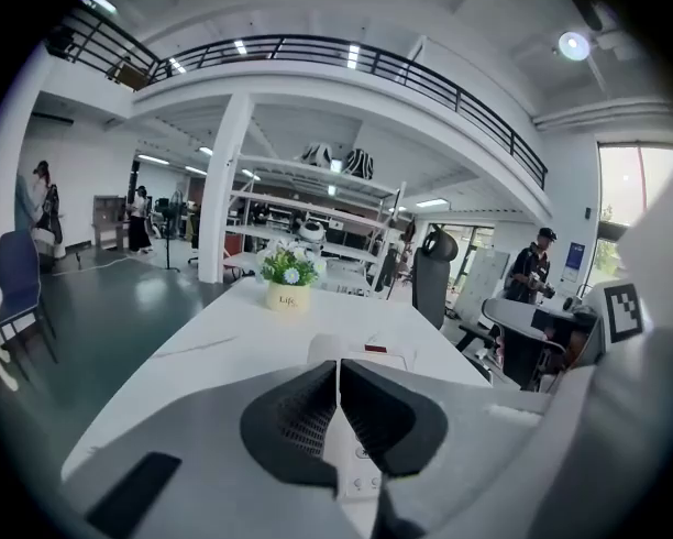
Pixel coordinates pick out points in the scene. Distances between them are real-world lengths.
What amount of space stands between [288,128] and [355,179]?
203.4 cm

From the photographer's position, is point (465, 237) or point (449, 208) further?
point (465, 237)

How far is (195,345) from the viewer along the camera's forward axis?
233 millimetres

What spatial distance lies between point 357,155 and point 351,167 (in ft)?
0.572

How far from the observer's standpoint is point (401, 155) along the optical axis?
2.418m

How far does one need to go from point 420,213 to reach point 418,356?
17.887ft

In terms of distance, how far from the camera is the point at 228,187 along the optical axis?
1.619 meters

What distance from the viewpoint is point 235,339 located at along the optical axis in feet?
0.936

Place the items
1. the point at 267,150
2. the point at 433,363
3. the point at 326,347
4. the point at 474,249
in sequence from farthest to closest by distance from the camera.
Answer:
the point at 474,249
the point at 267,150
the point at 433,363
the point at 326,347

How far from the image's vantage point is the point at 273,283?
1.354 feet

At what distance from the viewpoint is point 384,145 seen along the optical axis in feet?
7.463

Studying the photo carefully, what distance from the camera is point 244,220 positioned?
220.4 centimetres

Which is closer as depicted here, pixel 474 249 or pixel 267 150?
pixel 267 150

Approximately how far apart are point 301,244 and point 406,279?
4127mm

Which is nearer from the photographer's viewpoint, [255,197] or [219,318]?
[219,318]

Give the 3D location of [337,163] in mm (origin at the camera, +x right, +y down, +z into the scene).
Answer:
(5, -2044, 2891)

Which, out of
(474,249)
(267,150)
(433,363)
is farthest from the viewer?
(474,249)

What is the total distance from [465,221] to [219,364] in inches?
210.00

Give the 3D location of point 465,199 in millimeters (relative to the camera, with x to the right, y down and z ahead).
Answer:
(2992, -1655, 3123)

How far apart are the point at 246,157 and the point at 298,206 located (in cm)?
83.1

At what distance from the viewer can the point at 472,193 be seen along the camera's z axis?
2.693m

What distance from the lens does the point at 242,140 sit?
61.02 inches

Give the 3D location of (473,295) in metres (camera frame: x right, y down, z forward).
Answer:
(3.039, 0.556, 3.028)
